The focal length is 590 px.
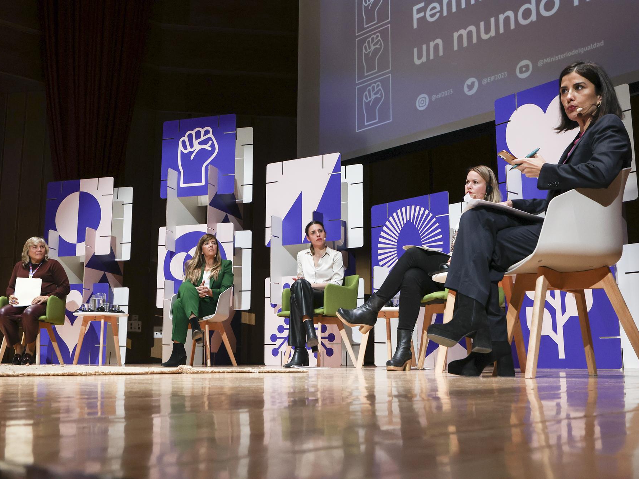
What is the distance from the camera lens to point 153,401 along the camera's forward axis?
584mm

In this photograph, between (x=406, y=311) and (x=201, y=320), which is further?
(x=201, y=320)

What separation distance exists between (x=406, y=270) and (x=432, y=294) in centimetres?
67

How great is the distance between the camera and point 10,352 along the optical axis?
6054mm

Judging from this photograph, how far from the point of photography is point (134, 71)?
6.46 meters

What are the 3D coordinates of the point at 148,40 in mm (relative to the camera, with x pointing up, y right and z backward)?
(2214, -1904, -6572)

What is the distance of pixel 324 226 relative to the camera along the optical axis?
454cm

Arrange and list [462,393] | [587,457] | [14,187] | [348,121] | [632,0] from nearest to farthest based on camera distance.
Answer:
[587,457] < [462,393] < [632,0] < [348,121] < [14,187]

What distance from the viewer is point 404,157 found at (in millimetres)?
5555

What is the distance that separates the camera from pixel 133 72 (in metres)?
6.45

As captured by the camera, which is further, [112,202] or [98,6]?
[98,6]

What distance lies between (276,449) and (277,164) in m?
4.67

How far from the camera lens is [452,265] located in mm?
1820

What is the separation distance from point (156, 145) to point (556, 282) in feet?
18.3

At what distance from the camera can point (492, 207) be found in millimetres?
1878

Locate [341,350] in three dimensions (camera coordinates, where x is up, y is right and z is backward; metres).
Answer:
(-0.87, 0.17, -4.63)

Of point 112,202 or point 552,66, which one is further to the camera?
point 112,202

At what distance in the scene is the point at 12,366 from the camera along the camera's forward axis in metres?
3.96

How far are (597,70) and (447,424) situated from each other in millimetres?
1814

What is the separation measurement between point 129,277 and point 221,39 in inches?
112

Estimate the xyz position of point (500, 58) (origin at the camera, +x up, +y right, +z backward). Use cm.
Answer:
(123, 122, -406)

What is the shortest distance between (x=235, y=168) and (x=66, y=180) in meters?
1.97

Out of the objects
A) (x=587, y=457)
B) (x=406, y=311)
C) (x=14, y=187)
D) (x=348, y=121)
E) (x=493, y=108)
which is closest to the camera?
(x=587, y=457)
